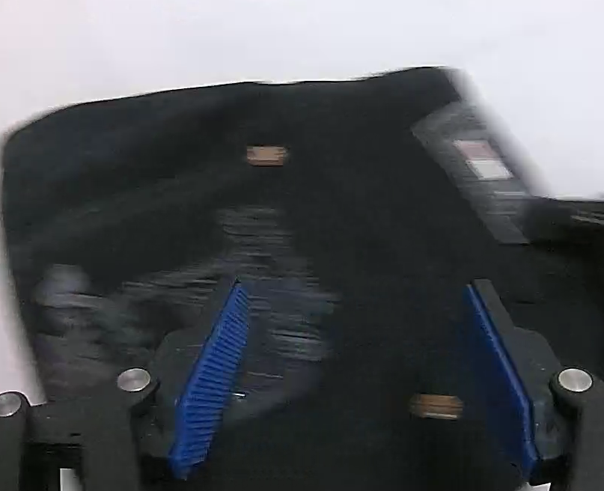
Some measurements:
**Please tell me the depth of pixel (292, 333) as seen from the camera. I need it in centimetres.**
About 21.4 centimetres.

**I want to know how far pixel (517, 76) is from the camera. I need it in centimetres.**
Around 39.5 centimetres.

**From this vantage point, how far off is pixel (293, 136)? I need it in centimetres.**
Estimated at 27.2 centimetres.

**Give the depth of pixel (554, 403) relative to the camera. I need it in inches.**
The depth is 2.9 inches.

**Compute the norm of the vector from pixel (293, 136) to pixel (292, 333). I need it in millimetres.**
About 121 millimetres.

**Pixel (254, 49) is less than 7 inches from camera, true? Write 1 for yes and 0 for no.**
0

